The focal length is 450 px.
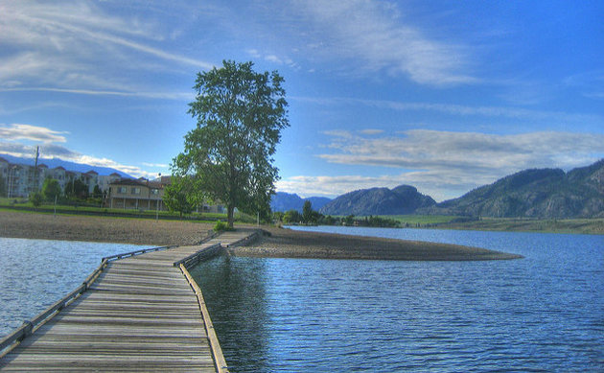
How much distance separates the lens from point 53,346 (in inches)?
417

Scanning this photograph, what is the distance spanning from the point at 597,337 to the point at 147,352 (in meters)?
17.9

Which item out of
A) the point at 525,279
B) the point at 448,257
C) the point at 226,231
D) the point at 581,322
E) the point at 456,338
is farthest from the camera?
the point at 226,231

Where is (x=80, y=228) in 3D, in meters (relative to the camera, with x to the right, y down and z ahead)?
(-28.03, 5.33, 56.66)

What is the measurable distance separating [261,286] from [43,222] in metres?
46.6

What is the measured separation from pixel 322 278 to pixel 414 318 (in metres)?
11.5

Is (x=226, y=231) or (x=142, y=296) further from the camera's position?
(x=226, y=231)

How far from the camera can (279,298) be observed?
75.9 feet

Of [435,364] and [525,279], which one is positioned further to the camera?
[525,279]

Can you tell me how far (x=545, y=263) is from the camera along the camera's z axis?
57.8 metres

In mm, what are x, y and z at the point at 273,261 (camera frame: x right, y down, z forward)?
(-2589, 6845, 41062)

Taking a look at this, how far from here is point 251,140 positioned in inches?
2506

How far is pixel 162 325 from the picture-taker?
1310cm

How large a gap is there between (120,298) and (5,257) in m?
22.1

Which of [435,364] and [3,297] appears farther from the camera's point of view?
[3,297]

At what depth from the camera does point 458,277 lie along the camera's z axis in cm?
3497

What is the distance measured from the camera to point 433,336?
1714cm

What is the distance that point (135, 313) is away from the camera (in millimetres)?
14516

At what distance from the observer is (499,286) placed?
3144 centimetres

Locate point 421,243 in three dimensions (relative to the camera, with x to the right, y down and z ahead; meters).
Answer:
(20.41, 9.67, 76.69)

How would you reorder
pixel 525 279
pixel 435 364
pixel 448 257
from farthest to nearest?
1. pixel 448 257
2. pixel 525 279
3. pixel 435 364

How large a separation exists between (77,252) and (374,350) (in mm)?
31724

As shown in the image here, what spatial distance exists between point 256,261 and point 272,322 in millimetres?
22443
